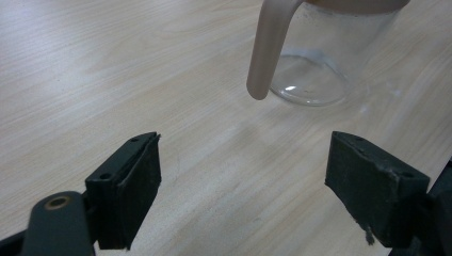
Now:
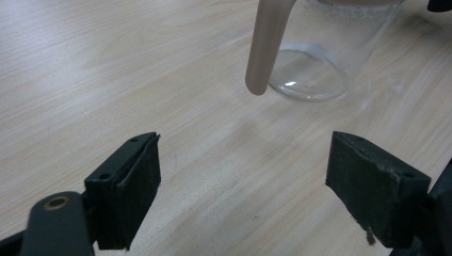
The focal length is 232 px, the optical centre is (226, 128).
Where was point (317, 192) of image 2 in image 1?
[316, 195]
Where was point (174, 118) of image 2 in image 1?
[177, 122]
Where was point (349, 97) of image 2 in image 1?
[348, 102]
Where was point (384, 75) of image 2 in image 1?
[382, 80]
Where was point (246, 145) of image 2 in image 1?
[248, 148]
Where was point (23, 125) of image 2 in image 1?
[30, 128]
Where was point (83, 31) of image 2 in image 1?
[88, 36]
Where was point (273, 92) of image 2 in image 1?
[274, 96]
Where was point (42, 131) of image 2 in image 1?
[47, 134]
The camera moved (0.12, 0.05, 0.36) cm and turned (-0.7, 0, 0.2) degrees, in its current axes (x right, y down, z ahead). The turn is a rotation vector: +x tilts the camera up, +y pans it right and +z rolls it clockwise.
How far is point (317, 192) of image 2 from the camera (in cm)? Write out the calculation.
Match in image 1: (316, 195)
Lens distortion: small
Without the rotation = (316, 195) rotated by (0.7, 0, -0.2) degrees = (316, 192)
Parallax in x = 316 - 317 = -1 px, too small to triangulate
Estimated depth: about 14.0 cm
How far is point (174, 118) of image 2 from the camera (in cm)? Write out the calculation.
Match in image 1: (177, 122)
Lens distortion: small
Without the rotation = (177, 122) rotated by (0.7, 0, -0.2) degrees = (177, 119)
Parallax in x = 177 - 174 = 3 px, too small to triangulate
Estimated depth: about 16.9 cm
